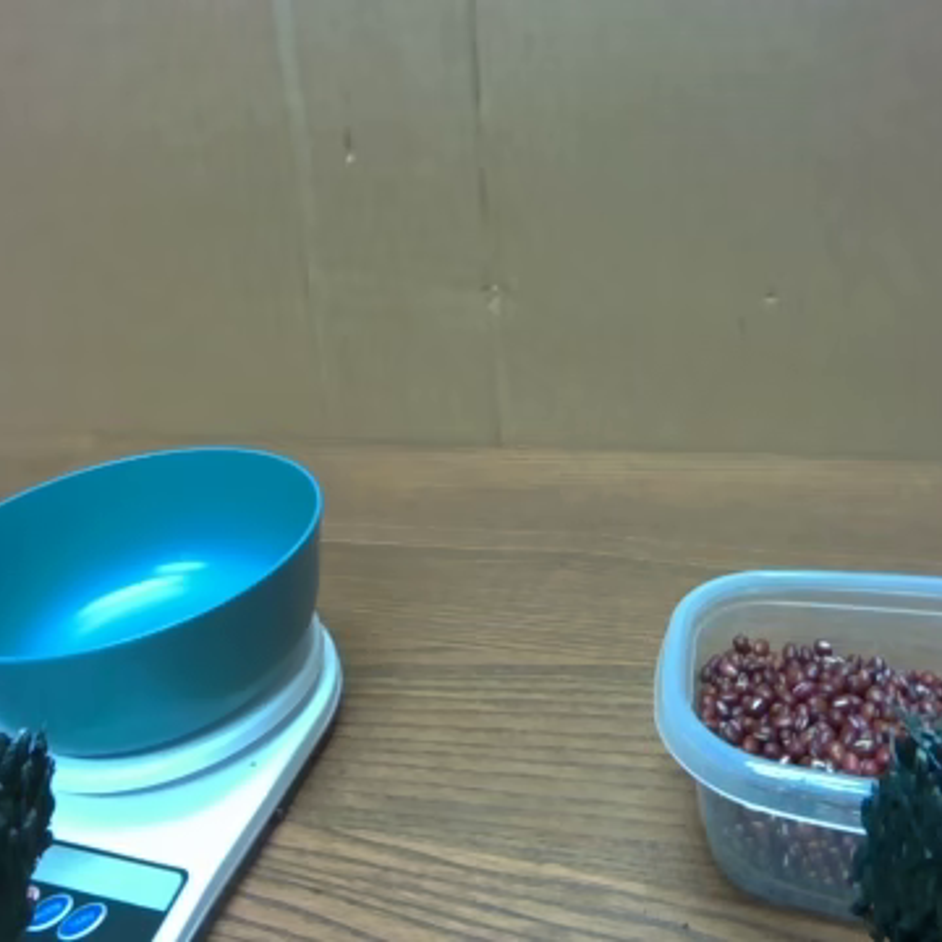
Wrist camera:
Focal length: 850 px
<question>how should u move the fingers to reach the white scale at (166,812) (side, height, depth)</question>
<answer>114 mm to the left / 178 mm down / 162 mm forward</answer>
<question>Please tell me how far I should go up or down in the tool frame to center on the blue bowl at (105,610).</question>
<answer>162 mm down</answer>
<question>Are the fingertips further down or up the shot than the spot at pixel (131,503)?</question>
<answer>down</answer>
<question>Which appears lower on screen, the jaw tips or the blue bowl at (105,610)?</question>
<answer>the jaw tips</answer>
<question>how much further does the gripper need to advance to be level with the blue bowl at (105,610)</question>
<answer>271 mm</answer>
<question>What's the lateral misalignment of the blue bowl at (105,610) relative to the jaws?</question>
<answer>177 mm to the left</answer>
